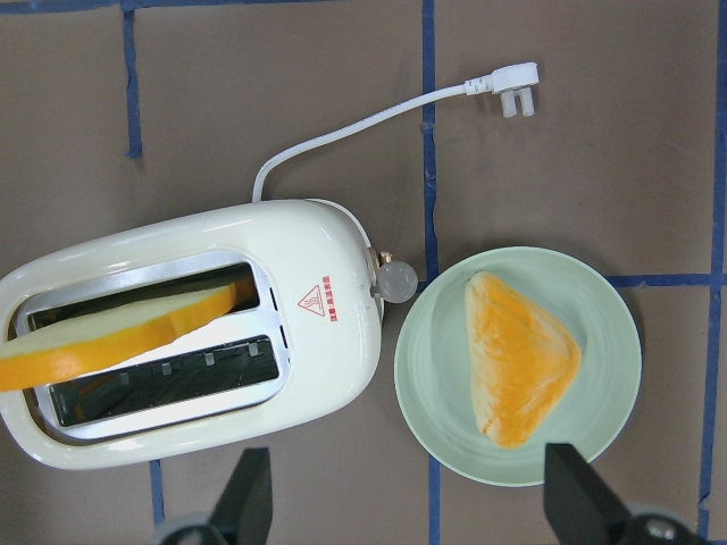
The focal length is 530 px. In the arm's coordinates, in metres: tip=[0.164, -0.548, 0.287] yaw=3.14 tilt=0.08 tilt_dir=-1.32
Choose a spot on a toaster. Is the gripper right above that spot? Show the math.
Toaster: at (284, 360)
Spot straight below the gripper: (388, 328)
Gap right in the picture ~ -0.061 m
Gap up in the picture ~ 0.005 m, ignoring height (the point only appears below the landing spot because of the viewpoint)
Picture right, in the arm's axes = (cos(yaw), sin(yaw)) = (cos(3.14), sin(3.14)) = (-1.000, 0.002)
Picture up, in the arm's axes = (-sin(yaw), cos(yaw)) = (-0.002, -1.000)
Move = gap right * picture right + gap up * picture up = -0.061 * (-1.000, 0.002) + 0.005 * (-0.002, -1.000) = (0.061, -0.005) m
New position = tip + move = (0.164, -0.548) + (0.061, -0.005) = (0.225, -0.553) m
Length of the move = sqrt(0.061**2 + (-0.005)**2) = 0.061 m
Lined up (within 0.02 m)? 0.061 >= 0.02, so no
